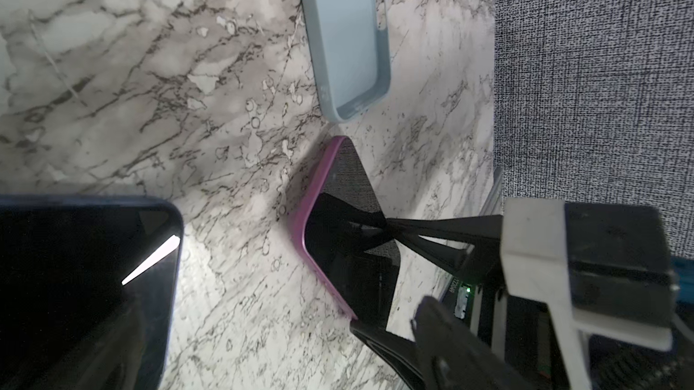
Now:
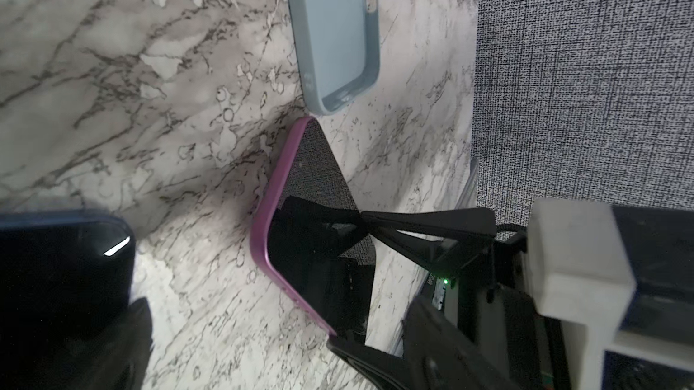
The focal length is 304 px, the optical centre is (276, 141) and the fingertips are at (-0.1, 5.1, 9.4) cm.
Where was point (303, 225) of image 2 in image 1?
[332, 221]
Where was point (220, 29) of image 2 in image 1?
[249, 51]
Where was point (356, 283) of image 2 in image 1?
[385, 281]
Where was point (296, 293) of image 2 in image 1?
[325, 277]
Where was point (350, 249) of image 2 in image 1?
[374, 249]
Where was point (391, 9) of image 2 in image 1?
[401, 25]
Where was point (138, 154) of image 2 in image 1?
[185, 154]
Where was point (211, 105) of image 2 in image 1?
[241, 114]
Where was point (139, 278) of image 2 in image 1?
[184, 256]
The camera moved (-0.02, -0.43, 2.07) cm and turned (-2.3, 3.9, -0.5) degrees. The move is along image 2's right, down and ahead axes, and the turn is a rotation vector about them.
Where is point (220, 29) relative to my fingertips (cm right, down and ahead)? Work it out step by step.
Match in image 1: (249, 51)
Lens distortion: small
With the camera's turn undone = (249, 51) rotated by (2.3, -3.9, 0.5) degrees = (228, 36)
Parallax in x = 228 - 220 = 8 px, too small to triangulate
Depth by eye ~ 11.4 cm
Right of the camera ~ -2.1 cm
Down from the camera ~ -4.0 cm
From the fingertips = (right, down, depth) - fingertips = (-2.1, -4.0, 11.4) - (-0.1, 5.1, 9.4) = (-2.0, -9.1, 2.0) cm
Between the fingers? no
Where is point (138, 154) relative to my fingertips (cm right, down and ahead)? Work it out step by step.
Match in image 1: (185, 154)
Lens distortion: small
With the camera's turn undone = (185, 154) rotated by (2.3, -3.9, 0.5) degrees = (162, 141)
Parallax in x = 162 - 138 = 24 px
Pixels from centre = 162 - 276 = -114 px
Depth = (focal length * move right - pixels from centre * move ahead) / parallax = (304 * (-0.02) - (-114) * 2.07) / 24 = (-6.08 - (-235.98)) / 24 = 229.9 / 24 = 9.6 cm
Right of the camera = (x - centre x) * depth / focal length = (138 - 276) * 9.6 / 304 = -4.4 cm
Down from the camera = (y - centre y) * depth / focal length = (154 - 141) * 9.6 / 304 = 0.4 cm
From the fingertips = (right, down, depth) - fingertips = (-4.4, 0.4, 9.6) - (-0.1, 5.1, 9.4) = (-4.3, -4.7, 0.2) cm
Between the fingers? no
